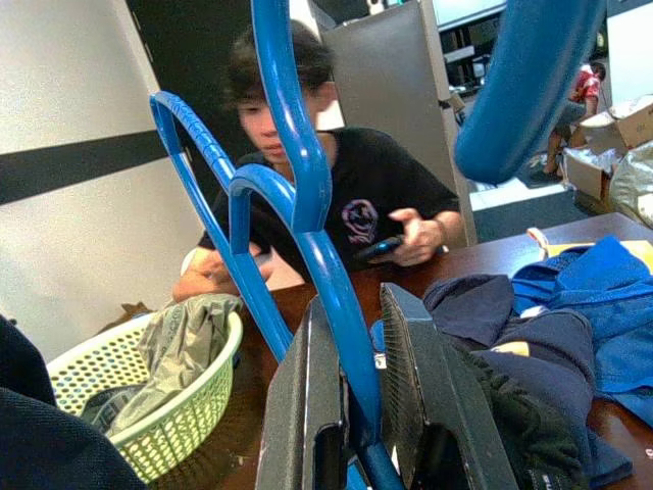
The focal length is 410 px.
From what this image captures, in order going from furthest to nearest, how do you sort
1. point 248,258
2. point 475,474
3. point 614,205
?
1. point 614,205
2. point 248,258
3. point 475,474

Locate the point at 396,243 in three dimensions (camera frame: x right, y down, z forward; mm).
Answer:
(114, 5, 665)

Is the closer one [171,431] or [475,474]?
[475,474]

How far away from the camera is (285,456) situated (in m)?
0.063

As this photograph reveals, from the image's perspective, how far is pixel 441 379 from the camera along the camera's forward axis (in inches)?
2.85

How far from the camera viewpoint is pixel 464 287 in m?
0.491

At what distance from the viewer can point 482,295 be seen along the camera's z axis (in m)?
0.471

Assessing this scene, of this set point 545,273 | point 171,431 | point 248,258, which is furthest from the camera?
point 545,273

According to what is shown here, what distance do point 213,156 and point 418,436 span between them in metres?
0.108

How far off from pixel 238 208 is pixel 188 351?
0.478 metres

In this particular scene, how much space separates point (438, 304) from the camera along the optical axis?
505 millimetres

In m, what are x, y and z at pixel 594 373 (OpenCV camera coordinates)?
(0.228, 0.112, 0.348)

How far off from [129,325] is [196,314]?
146 millimetres

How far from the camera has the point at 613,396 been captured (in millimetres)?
345

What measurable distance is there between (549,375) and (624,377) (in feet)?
0.238

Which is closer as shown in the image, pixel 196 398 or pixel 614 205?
pixel 196 398

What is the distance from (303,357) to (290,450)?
0.017 metres

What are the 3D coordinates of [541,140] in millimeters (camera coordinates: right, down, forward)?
(35, -16, 67)

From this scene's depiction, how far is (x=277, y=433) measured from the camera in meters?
0.067

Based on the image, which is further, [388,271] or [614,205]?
[614,205]

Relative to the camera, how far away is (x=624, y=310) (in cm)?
37.8

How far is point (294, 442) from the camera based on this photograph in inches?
2.50
